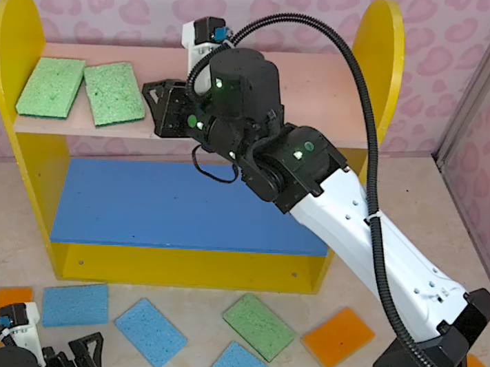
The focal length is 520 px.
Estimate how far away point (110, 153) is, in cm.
125.8
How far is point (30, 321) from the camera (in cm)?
69.5
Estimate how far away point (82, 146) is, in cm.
125.0
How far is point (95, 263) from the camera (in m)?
1.036
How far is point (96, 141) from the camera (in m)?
1.236
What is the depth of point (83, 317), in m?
0.953
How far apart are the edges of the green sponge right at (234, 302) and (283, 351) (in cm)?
12.2
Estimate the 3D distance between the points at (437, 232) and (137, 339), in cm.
67.5
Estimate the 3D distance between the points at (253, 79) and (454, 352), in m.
0.312
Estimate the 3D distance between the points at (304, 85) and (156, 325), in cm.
49.4
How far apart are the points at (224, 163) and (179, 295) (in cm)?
37.2
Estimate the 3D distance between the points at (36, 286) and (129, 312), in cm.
19.0
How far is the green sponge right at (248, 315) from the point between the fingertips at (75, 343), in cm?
33.2
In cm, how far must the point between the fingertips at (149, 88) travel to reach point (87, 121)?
9.8
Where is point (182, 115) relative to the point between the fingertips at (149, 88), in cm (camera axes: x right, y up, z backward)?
4.3, -5.2, 8.8
